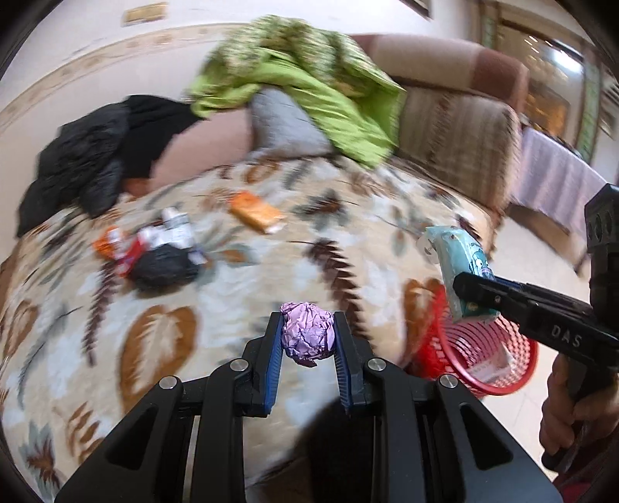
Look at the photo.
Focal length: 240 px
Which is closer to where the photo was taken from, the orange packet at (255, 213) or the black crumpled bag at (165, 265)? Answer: Looks like the black crumpled bag.
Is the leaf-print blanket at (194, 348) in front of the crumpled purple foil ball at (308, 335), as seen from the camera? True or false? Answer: False.
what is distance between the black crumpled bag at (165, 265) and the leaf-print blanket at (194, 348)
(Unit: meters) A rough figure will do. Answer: Somewhere around 0.12 m.
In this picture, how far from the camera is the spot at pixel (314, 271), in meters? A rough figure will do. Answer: Approximately 0.34 m.
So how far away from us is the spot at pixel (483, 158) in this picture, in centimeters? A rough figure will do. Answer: 50 cm or so.
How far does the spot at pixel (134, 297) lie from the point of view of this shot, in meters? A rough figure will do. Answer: About 0.29 m from the camera.
